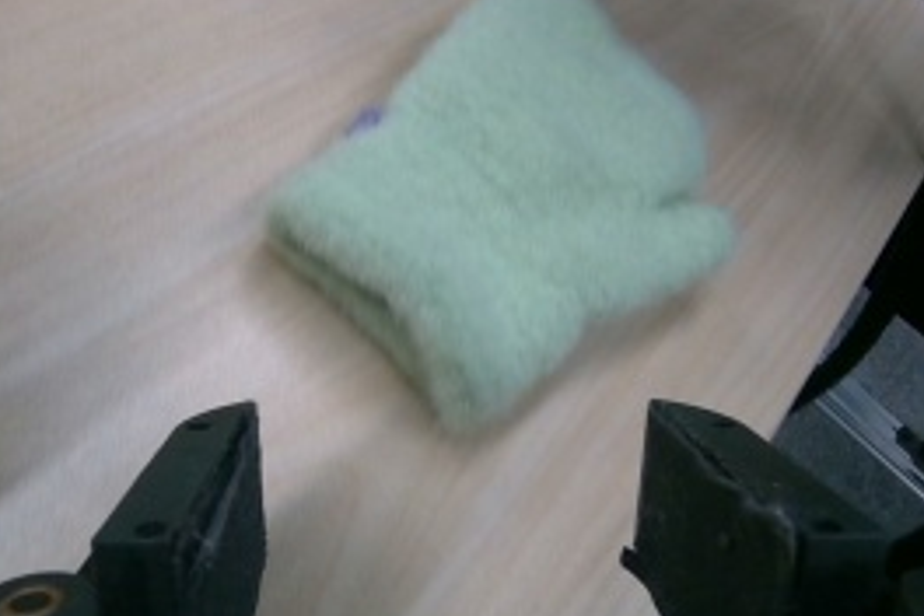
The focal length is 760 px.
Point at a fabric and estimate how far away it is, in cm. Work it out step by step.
Pixel: (495, 218)
Endpoints: (401, 87), (605, 313)
Size in the image = √((605 - 401)² + (313 - 87)²) = 304 px
True size ≈ 6.3 cm
Distance from the camera = focal length · true size / size in the image = 760 · 6.3 / 304 = 15.8 cm
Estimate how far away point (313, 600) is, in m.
0.125
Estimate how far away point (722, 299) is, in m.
0.193
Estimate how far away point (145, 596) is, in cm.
6.7
